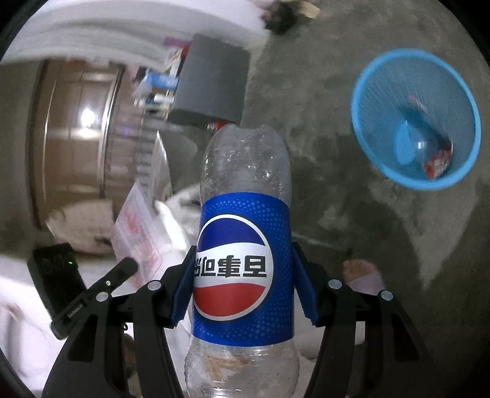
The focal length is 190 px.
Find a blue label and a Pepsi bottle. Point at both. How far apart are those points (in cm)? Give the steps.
Blue label: pixel (244, 289), depth ≈ 7.9 cm
Pepsi bottle: pixel (240, 351), depth ≈ 6.6 cm
Difference across the image ≈ 2.9 cm
Depth difference = 7.9 − 6.6 = 1.3 cm
Straight-line distance = √(difference across the image² + depth difference²) = √(2.9² + 1.3²) = 3.2 cm
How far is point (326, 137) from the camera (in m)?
0.54
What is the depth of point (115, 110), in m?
1.68
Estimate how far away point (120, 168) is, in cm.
201.7
